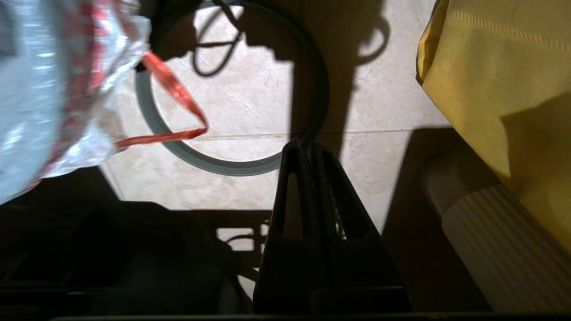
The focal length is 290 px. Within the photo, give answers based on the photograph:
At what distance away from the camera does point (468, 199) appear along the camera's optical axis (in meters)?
0.397

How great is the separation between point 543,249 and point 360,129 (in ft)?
0.859

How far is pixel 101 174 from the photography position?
48.6 cm

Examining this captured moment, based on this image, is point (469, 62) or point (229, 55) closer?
point (469, 62)

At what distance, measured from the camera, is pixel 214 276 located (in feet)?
1.917

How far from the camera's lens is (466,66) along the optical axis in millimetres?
319

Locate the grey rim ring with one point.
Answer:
(214, 166)

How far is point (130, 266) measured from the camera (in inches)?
20.93

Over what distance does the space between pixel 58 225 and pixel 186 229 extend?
0.665 ft

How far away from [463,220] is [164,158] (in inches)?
17.97

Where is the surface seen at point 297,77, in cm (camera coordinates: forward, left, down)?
(40.2, -1.7, -11.9)

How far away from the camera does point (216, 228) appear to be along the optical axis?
0.568 meters

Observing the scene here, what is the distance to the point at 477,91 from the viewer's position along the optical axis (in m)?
0.320

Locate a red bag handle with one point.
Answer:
(178, 98)

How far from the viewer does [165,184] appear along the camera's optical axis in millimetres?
501

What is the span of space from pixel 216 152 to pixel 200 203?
0.384 ft

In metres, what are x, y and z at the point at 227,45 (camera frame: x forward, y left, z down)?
(0.374, 0.075, -0.152)

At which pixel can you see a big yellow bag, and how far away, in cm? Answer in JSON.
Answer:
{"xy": [500, 67], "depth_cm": 28.3}

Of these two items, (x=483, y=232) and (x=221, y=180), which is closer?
(x=483, y=232)
